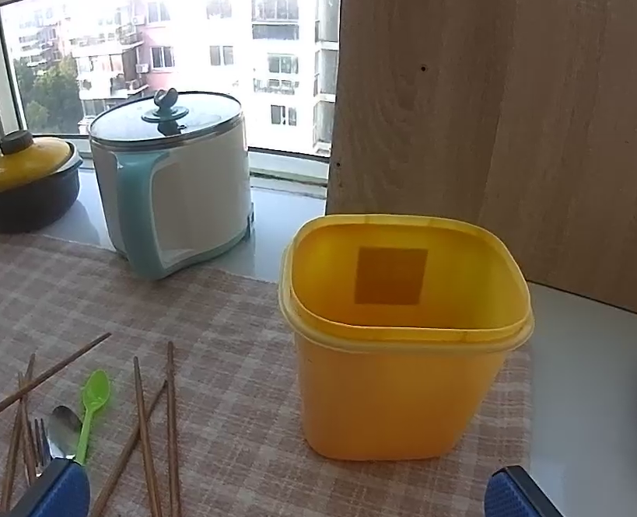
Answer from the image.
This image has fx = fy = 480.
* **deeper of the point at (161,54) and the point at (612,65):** point at (161,54)
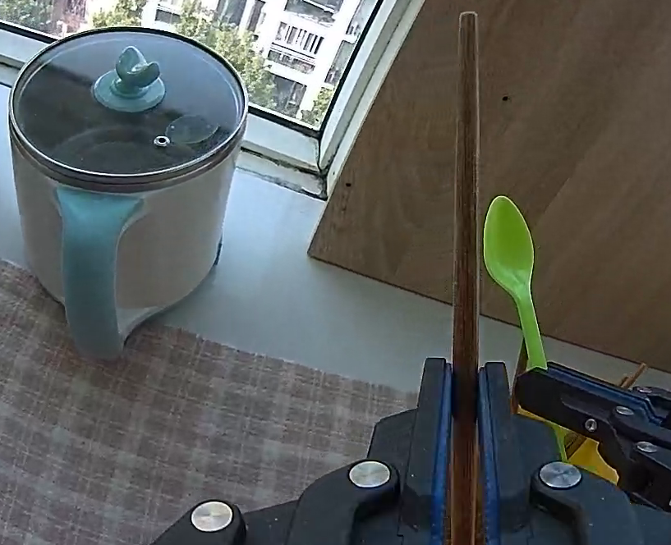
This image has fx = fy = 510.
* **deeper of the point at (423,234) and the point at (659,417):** point at (423,234)
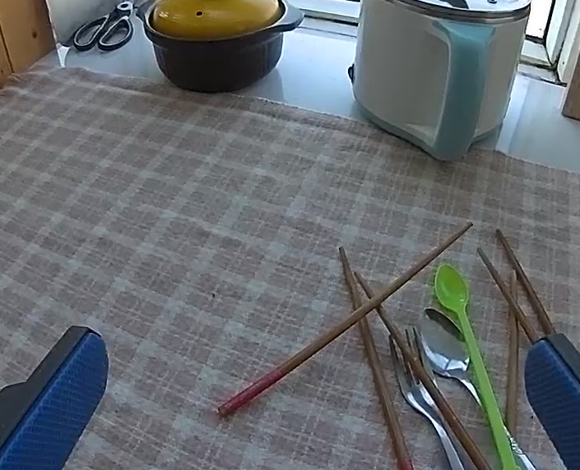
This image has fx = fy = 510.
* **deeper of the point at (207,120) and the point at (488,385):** point at (207,120)
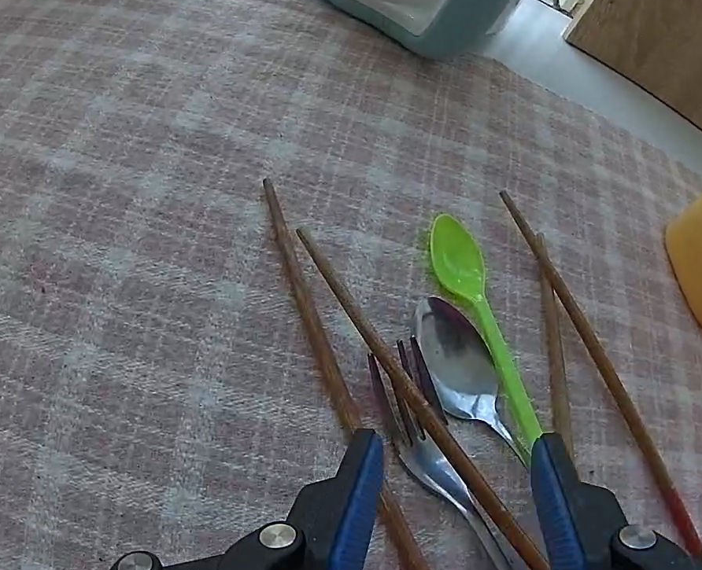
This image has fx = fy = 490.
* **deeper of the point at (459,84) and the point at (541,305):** point at (459,84)
